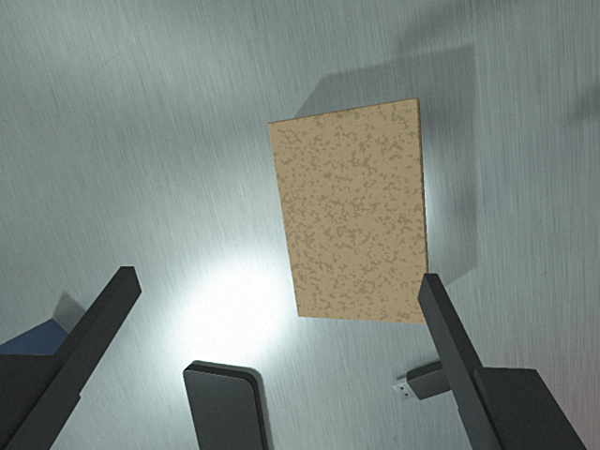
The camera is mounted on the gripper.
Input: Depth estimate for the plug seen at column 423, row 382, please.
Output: 21.4 centimeters
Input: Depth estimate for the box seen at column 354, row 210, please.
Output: 17.5 centimeters
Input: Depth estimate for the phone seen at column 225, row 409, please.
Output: 28.4 centimeters
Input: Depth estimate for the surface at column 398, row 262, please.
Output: 17.5 centimeters
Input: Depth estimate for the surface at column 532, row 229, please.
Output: 17.9 centimeters
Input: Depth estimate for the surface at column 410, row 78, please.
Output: 17.9 centimeters
